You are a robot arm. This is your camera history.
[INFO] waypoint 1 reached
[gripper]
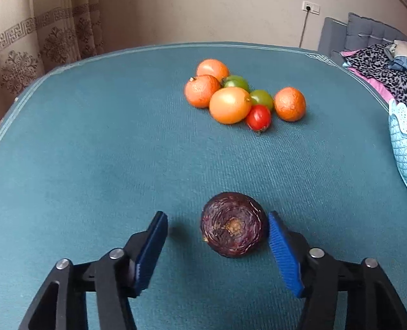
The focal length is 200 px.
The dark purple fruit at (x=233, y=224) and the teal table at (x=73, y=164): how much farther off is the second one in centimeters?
Approx. 5.0 cm.
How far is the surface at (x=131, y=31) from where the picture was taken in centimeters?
Approx. 104.6 cm.
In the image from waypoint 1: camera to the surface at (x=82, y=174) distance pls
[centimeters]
Approx. 15.0 cm.
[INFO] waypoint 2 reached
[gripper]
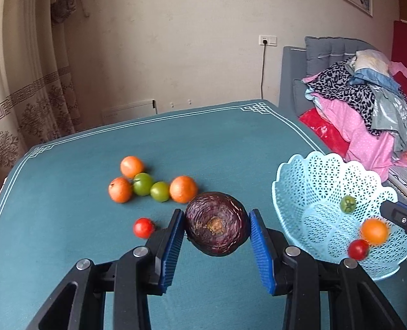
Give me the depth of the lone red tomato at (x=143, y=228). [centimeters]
Approx. 22.9 cm.
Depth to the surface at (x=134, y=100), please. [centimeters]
Approx. 136.1 cm.
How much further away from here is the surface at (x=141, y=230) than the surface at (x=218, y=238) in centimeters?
Approx. 12.0 cm.
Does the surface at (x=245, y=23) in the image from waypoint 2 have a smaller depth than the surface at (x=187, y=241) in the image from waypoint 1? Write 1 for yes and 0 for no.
0
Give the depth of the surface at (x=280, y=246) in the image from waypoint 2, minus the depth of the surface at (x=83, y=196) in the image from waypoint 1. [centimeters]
-5.4 cm.
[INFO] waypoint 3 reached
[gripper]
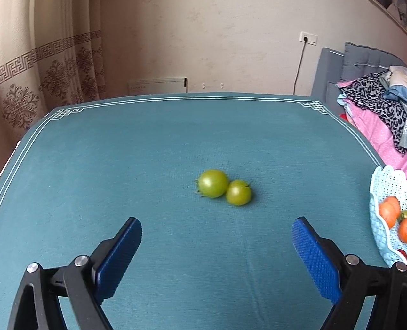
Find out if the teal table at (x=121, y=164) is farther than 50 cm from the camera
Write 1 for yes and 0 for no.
0
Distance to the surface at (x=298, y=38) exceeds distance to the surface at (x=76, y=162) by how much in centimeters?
Approx. 93.5 cm.
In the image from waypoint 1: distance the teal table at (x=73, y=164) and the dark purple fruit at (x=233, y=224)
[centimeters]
Approx. 15.2 cm.
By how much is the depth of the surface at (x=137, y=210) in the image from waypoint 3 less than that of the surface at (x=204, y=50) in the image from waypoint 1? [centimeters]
14.9 cm.
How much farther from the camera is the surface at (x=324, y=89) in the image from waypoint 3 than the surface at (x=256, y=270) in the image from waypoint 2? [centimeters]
115.8 cm.
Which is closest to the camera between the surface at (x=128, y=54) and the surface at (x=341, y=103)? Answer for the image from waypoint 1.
The surface at (x=341, y=103).
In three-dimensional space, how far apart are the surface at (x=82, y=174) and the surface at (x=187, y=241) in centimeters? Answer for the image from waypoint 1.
Approx. 10.8 cm.
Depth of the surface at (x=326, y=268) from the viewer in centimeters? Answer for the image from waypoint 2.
Approx. 6.6 cm.
